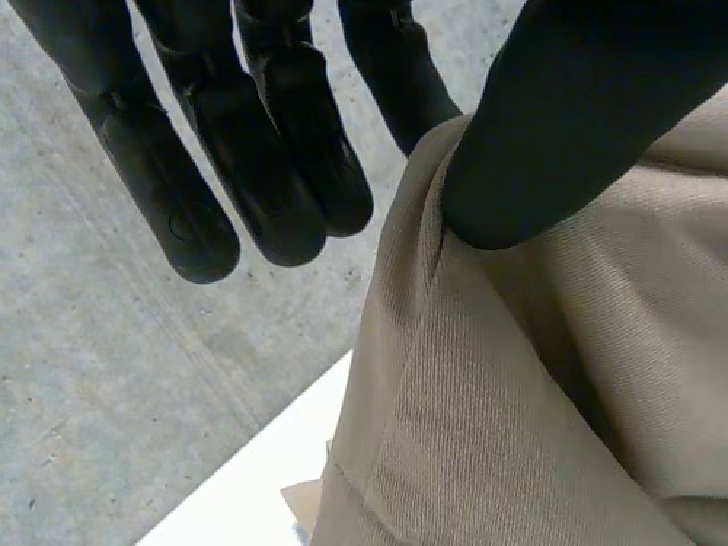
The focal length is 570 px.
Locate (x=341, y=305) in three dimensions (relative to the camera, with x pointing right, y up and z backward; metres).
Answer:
(-0.029, -0.041, -0.726)

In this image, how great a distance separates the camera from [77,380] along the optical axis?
56.2 centimetres

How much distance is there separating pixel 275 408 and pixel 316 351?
0.084 meters

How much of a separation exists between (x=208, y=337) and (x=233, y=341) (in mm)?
29

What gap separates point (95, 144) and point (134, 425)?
29.6 cm

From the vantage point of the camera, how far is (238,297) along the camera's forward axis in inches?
25.85

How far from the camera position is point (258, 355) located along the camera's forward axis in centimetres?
66.2

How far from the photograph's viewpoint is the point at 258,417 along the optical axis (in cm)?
65.5

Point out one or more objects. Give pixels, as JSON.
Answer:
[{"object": "tan cloth", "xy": [588, 412]}]

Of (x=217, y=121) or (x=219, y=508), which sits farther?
(x=219, y=508)

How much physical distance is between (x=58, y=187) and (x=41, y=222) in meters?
0.040

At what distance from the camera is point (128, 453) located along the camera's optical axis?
22.81 inches

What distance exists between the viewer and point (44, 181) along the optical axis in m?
0.563

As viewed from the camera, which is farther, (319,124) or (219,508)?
(219,508)

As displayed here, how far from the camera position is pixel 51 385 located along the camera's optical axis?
1.803 feet

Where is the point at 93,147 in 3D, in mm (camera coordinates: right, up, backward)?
(-283, 131, -591)

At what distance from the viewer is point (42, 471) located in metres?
0.538
